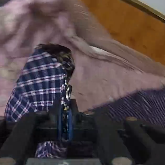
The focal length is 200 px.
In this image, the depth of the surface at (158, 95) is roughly 58.9cm.
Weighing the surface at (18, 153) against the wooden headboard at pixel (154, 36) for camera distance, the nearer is the surface at (18, 153).
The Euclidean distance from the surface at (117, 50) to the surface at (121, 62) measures 5.0cm.
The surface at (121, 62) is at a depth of 65.8cm.
